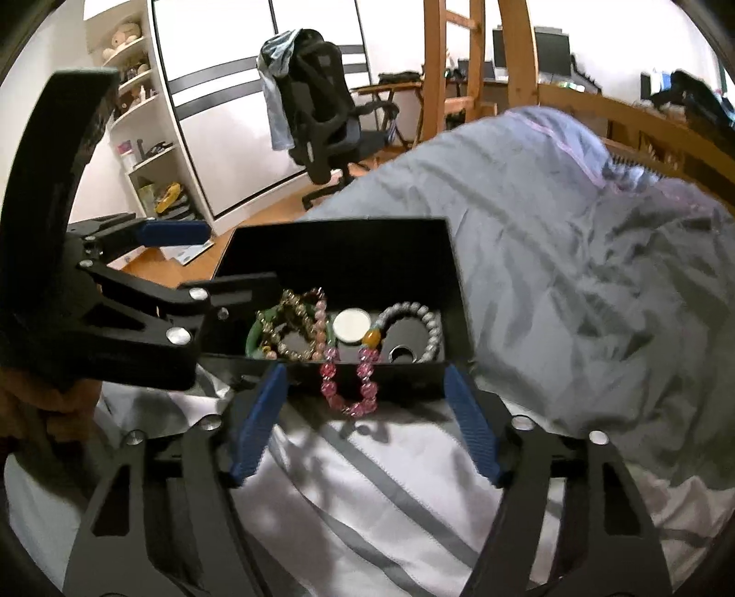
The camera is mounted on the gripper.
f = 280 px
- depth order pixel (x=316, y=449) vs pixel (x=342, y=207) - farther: pixel (x=342, y=207)
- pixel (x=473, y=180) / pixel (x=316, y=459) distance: 33.3 cm
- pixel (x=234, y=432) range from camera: 7.0 cm
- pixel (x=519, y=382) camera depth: 16.2 cm
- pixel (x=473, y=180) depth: 31.3 cm
